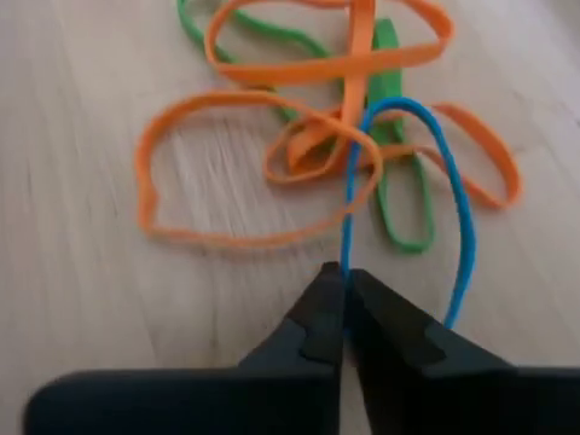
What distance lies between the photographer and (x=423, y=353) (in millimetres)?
61

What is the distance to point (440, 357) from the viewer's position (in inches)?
2.36

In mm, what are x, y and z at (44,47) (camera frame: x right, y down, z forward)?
(-65, -45, 106)

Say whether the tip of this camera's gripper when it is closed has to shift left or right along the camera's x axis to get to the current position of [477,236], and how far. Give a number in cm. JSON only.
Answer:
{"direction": "right", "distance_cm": 3.8}

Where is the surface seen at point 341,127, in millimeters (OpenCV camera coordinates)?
(14, -24, 105)

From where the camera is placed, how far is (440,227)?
0.357 ft

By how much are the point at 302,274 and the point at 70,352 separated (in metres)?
0.06

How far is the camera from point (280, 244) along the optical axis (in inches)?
4.02

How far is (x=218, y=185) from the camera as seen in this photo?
4.10 inches

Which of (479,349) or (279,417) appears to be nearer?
(279,417)

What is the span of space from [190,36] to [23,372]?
95 millimetres

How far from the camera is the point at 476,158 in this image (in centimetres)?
11.6

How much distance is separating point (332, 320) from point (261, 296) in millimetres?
29

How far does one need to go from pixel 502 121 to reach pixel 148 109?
0.347 feet

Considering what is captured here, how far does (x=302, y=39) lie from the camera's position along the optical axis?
11.9cm

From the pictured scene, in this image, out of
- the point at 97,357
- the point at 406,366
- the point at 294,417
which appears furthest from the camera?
the point at 97,357

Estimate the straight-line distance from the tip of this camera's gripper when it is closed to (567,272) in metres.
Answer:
0.07

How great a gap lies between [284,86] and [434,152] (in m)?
0.05

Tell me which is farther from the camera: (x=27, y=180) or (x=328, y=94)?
(x=328, y=94)

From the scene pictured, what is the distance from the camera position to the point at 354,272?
3.96 inches

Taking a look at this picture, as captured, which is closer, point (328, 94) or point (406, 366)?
point (406, 366)

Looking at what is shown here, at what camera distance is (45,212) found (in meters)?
0.10

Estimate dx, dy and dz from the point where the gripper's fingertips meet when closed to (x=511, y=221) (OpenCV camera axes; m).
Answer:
(0.050, -0.018, 0.003)

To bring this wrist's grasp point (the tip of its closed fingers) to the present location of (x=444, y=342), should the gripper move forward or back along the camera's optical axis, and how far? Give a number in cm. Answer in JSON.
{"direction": "back", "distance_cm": 4.4}

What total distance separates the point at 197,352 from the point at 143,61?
7.9 cm

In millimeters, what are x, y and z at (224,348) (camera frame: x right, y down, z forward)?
(-15, 31, 93)

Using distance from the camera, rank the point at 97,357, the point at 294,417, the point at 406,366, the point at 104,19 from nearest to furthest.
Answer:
1. the point at 294,417
2. the point at 406,366
3. the point at 97,357
4. the point at 104,19
